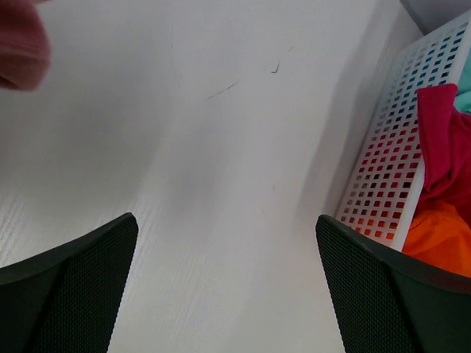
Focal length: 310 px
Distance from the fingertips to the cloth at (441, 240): 23.7cm.
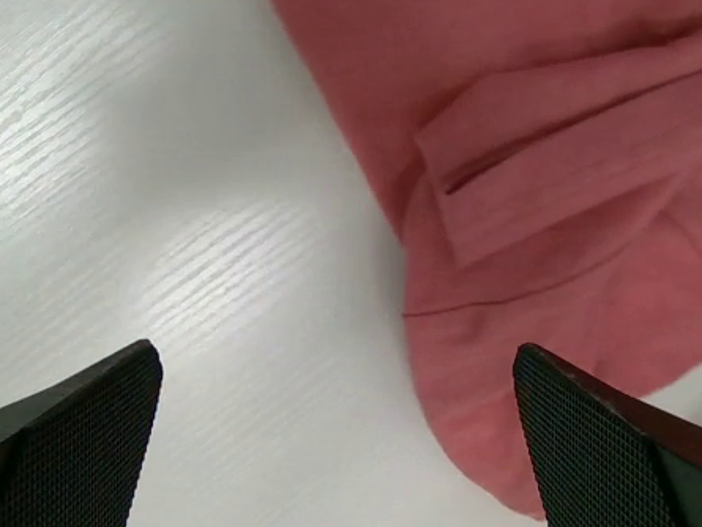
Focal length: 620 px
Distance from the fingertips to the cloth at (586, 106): 15.3cm.
